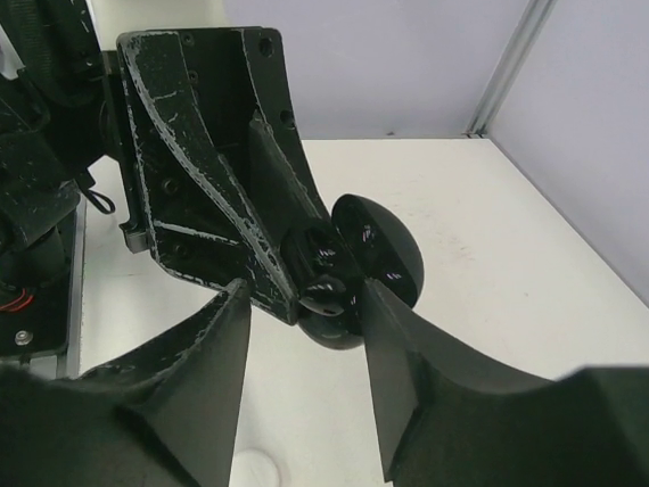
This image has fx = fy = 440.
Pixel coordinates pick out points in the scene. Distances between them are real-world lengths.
How far is it from the spot at (195, 361) over to the spot at (499, 32)? 34.1 in
I'm wondering how far the spot at (621, 287) is from the spot at (174, 249). 25.9 in
How far back from the lens is the spot at (174, 249)? 7.8 in
I need to know which is nearer the camera, the spot at (544, 346) or the spot at (499, 32). the spot at (544, 346)
Distance, the spot at (544, 346) to the spot at (540, 189)? 14.3 in
Estimate the camera's range to the spot at (195, 361). 3.2 in
How far away from the viewer does the spot at (621, 287) sit? 25.0 in
Could you check which is nearer to the camera, the spot at (540, 189) or the spot at (604, 332)? the spot at (604, 332)
